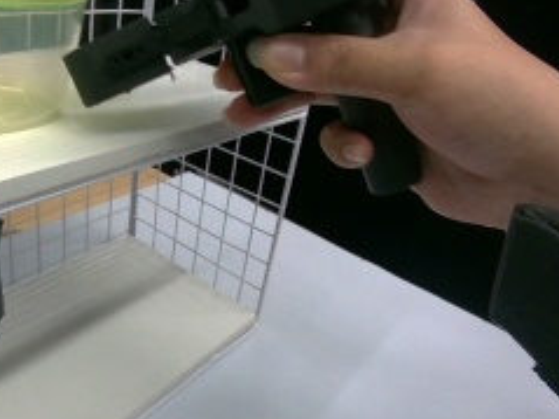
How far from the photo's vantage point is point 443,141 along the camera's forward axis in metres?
0.20

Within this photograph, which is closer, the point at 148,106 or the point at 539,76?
the point at 539,76

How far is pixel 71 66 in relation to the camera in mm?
194

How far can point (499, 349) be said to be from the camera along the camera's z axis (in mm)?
478

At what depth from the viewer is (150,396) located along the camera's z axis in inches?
12.84

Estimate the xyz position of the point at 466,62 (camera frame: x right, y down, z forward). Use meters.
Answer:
(0.063, -0.051, 0.185)

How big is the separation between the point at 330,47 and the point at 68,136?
11.6 cm

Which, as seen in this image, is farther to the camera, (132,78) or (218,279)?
(218,279)

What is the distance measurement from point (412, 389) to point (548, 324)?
0.35 m

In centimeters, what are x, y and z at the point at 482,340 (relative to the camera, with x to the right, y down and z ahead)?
(17.7, 11.6, 48.4)

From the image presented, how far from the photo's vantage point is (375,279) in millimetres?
532

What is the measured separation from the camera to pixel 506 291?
94mm

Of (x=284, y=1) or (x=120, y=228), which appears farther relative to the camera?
(x=120, y=228)

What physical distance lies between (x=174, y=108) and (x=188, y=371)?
188 mm

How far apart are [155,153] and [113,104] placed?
0.05 m

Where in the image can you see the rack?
[218, 211]

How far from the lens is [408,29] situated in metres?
0.20

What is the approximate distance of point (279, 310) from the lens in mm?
457
